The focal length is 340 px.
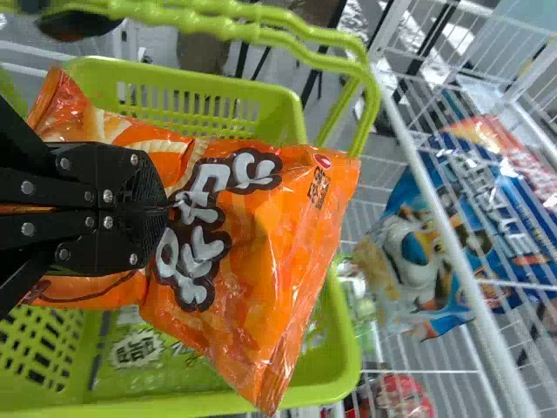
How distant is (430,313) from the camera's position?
471 mm

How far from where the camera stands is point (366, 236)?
0.602 meters

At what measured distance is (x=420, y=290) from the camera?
47.7 centimetres

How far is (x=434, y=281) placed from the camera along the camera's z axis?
463 millimetres

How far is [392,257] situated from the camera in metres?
0.526

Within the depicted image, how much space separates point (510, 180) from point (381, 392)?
0.365 metres

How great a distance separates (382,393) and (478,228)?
296 millimetres

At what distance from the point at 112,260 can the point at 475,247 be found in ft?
1.407

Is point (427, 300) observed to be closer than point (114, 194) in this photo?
No

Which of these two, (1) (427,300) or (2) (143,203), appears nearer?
(2) (143,203)

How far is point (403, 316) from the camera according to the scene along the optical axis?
50.3 centimetres

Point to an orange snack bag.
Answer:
[251, 226]

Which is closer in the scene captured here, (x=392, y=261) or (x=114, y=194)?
(x=114, y=194)

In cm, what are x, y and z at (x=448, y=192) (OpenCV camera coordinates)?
(23.3, -2.1, 47.9)

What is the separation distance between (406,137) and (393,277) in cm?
23.3

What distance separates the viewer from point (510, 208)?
42.3 cm

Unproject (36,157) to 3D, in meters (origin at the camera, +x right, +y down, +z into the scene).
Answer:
(-0.074, -0.015, 0.102)

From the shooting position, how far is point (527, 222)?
0.413 m
